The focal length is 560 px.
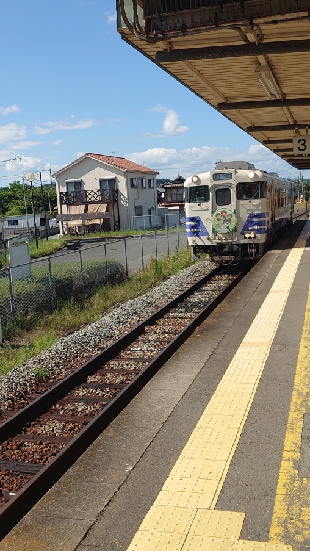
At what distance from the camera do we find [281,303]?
1081 cm

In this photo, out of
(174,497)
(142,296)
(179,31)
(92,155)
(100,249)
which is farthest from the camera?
(92,155)

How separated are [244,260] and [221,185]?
11.9ft

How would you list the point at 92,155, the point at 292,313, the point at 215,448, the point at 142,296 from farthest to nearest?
1. the point at 92,155
2. the point at 142,296
3. the point at 292,313
4. the point at 215,448

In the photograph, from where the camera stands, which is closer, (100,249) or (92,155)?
(100,249)

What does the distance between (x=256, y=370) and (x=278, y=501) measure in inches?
117

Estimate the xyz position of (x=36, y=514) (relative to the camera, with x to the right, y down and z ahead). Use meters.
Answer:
(-0.88, 1.77, 4.19)

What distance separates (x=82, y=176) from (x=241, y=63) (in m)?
45.6

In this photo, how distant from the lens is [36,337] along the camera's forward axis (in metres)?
11.9

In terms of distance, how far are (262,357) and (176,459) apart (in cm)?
296

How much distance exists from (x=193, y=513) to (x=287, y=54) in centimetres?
744

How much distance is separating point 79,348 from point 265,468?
617 cm

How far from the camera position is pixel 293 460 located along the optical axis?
14.9 ft

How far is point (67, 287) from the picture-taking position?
1506cm

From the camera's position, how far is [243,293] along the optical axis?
12836mm

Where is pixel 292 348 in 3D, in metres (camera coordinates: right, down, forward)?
(1.89, 1.00, 7.69)

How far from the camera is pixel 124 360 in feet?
30.2

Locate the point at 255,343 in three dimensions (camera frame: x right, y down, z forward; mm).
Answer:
(1462, 989, 8105)

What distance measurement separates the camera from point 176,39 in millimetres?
7626

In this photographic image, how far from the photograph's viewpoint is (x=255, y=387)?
20.6 ft

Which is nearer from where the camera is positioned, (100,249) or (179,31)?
(179,31)

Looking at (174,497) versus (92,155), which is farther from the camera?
(92,155)

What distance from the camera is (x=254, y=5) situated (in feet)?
22.6
